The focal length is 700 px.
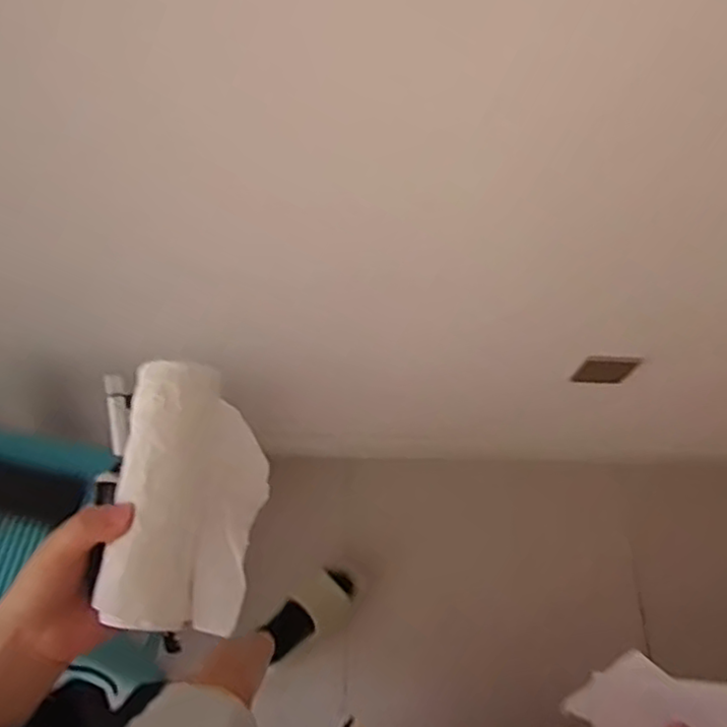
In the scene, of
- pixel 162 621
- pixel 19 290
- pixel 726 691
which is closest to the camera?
pixel 162 621

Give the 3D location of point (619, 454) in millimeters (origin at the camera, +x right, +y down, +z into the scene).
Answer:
(615, 218, 1670)

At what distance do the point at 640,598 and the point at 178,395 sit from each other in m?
1.431

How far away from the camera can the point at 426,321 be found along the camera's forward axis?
64.80 inches

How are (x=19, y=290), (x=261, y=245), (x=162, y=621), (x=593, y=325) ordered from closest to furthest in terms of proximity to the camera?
(x=162, y=621)
(x=19, y=290)
(x=261, y=245)
(x=593, y=325)

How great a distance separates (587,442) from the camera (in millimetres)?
1681

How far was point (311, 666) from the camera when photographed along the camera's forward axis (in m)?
1.277

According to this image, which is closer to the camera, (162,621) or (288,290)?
(162,621)

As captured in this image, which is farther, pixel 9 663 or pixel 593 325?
pixel 593 325

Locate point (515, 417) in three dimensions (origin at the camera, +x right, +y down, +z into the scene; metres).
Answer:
(0.369, 0.132, 1.694)

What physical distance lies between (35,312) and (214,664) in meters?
0.828

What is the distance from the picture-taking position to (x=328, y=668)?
127.9 cm

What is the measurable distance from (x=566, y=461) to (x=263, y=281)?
2.759 ft

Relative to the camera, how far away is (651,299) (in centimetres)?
160.6

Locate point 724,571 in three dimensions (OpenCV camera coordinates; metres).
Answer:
(0.816, 0.469, 1.573)

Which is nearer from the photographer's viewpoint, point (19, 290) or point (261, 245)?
point (19, 290)

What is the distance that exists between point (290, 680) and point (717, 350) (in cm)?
115.4

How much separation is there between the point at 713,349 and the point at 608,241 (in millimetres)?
342

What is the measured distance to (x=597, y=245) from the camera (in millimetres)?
1582

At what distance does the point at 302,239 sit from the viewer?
1525mm

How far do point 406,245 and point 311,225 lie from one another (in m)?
0.217

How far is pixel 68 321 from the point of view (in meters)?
1.455

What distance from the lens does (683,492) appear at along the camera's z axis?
1627 millimetres
